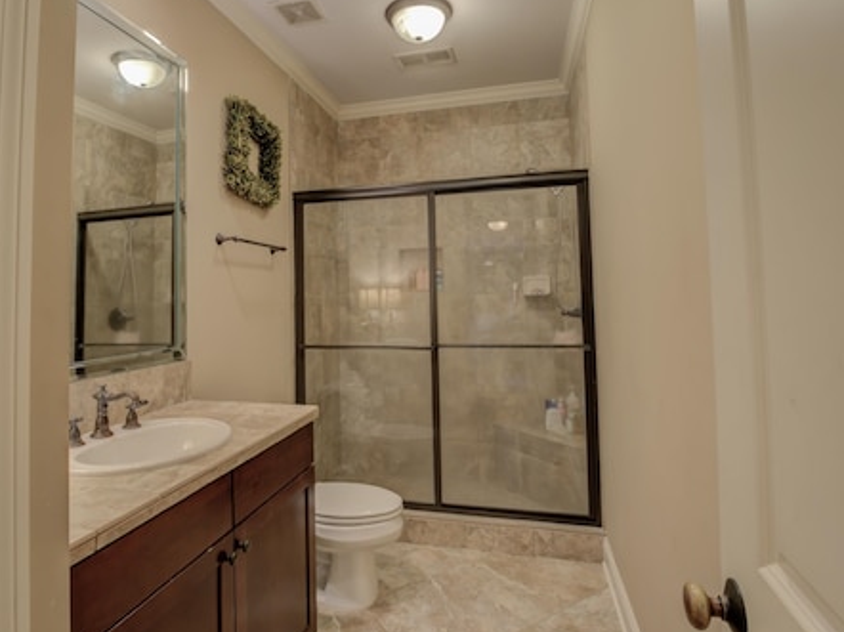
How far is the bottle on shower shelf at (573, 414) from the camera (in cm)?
268.8
